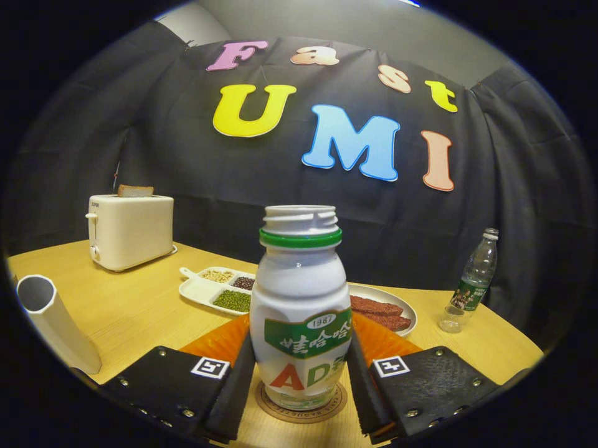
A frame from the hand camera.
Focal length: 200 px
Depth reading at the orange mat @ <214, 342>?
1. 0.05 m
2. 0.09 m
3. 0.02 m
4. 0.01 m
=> 2
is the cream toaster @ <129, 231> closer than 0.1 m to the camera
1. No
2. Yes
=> 1
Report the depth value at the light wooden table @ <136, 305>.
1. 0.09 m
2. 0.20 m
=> 2
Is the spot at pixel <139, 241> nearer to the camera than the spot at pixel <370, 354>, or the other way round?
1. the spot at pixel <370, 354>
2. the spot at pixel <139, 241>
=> 1
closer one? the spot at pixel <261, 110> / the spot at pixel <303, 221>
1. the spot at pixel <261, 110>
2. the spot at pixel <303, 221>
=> 2
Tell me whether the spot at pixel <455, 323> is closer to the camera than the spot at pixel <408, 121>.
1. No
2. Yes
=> 2
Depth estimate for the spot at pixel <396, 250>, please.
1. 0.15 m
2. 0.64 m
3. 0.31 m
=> 2
